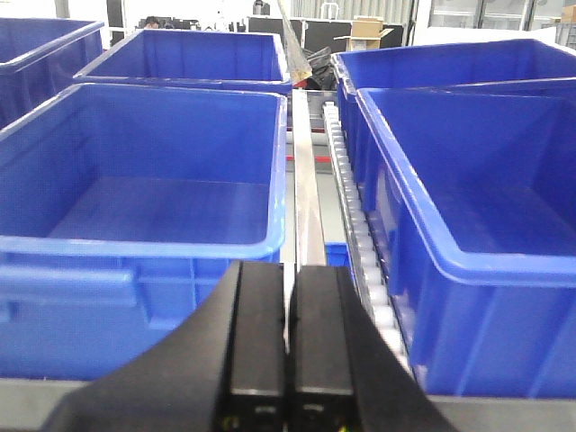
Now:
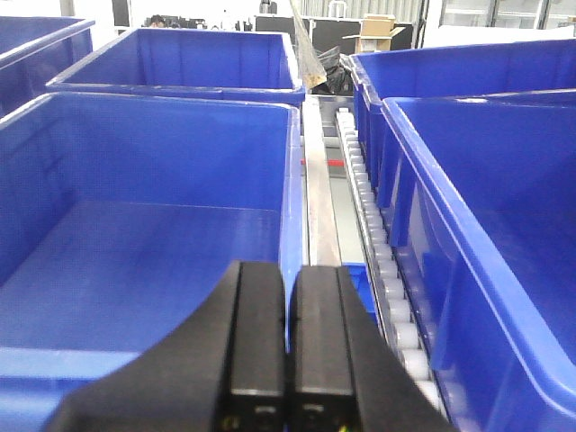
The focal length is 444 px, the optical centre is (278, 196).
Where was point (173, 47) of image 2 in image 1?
[175, 46]
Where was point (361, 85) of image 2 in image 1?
[341, 78]
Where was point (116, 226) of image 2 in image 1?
[133, 196]
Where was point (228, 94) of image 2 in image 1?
[226, 85]
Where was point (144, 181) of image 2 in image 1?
[156, 159]
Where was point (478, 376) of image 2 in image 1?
[416, 286]
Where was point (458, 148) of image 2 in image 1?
[422, 130]
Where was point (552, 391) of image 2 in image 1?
[446, 267]
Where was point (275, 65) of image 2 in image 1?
[267, 61]
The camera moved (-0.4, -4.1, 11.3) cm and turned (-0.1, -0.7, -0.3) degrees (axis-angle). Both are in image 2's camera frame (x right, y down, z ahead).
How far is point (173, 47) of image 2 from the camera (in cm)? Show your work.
Match in image 1: (175, 46)
Lens distortion: small
With the camera's turn undone = (175, 46) rotated by (0.1, 0.7, 0.3) degrees = (181, 45)
Shift in x = 181 − 173 = 8 px, too small to triangulate
Depth ≈ 101.4 cm
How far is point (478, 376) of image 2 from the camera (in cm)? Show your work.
Match in image 1: (416, 286)
Lens distortion: small
With the camera's turn undone = (416, 286) rotated by (0.1, 0.7, 0.3) degrees = (421, 286)
Shift in y = 286 − 376 = -90 px
Pixels from centre = 286 − 196 = 90 px
Depth = (focal length × move down − pixels from centre × move ahead) / shift = (444 × (-4.1) − 90 × 11.3) / (-90) = (-1820.4 − 1017) / (-90) = -2837.4 / (-90) = 31.5 cm
